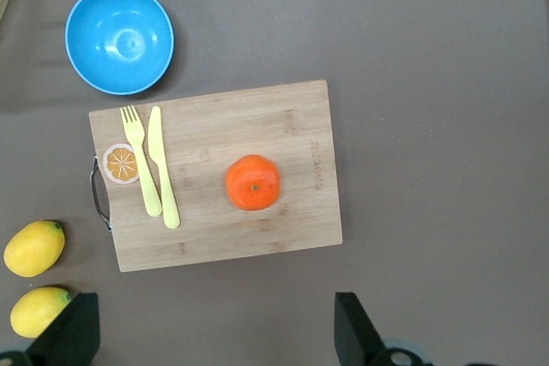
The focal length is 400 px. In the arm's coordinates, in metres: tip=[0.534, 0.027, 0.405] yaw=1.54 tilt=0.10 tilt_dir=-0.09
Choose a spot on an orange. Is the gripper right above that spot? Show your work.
Orange: at (252, 182)
Going straight down, the gripper lands at: (237, 141)
Offset right in the image ~ 0.019 m
Offset up in the image ~ -0.042 m
Image right, in the arm's axes = (cos(yaw), sin(yaw)) = (cos(1.54), sin(1.54)) = (0.031, 1.000)
Image up, in the arm's axes = (-sin(yaw), cos(yaw)) = (-1.000, 0.031)
Move = offset right * image right + offset up * image up = 0.019 * (0.031, 1.000) + (-0.042) * (-1.000, 0.031) = (0.043, 0.018) m
Goal = tip + move = (0.534, 0.027) + (0.043, 0.018) = (0.577, 0.045) m
Length of the move = sqrt(0.043**2 + 0.018**2) = 0.047 m
Lined up (within 0.02 m)? 0.047 >= 0.02, so no
